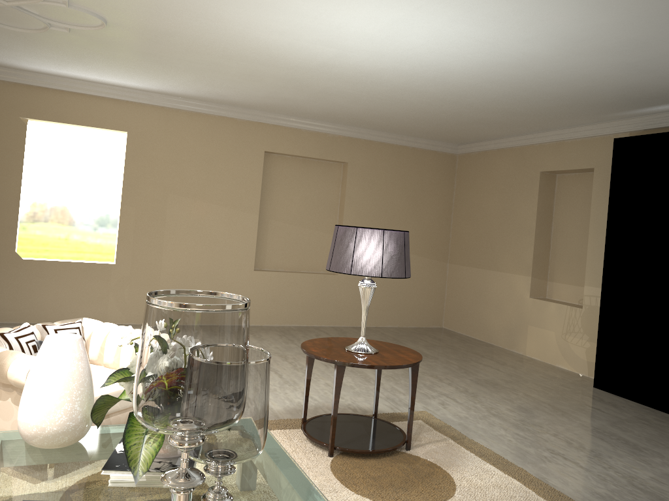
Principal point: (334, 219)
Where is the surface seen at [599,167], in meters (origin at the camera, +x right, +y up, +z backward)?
(2.48, 0.49, -5.41)

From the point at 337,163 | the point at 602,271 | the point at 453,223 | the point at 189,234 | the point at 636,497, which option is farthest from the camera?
the point at 453,223

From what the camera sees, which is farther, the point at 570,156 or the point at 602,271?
the point at 570,156

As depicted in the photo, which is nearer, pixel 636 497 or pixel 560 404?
pixel 636 497

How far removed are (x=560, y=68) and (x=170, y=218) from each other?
4003 mm

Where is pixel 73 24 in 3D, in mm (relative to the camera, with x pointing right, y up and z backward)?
(-1745, 1307, -3869)

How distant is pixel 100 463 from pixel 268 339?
2.60 metres

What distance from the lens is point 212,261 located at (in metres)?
6.21

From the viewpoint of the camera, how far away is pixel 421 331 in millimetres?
7030

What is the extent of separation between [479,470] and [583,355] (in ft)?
9.62

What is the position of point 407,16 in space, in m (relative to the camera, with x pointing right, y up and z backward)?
(0.41, 1.12, -3.19)

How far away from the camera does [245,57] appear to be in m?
4.29

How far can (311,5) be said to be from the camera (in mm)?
3153

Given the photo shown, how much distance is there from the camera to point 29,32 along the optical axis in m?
4.16

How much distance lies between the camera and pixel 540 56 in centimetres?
366

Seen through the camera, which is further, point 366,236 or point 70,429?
point 366,236

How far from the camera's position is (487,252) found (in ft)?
22.2

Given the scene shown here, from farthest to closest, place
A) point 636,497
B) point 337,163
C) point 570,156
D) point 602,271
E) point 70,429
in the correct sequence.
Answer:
point 337,163 → point 570,156 → point 602,271 → point 636,497 → point 70,429

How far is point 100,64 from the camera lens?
16.1ft

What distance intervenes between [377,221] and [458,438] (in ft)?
12.7

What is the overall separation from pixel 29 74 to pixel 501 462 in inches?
204

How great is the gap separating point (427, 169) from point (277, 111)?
2.12 metres

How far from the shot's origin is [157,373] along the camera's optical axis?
3.96 feet
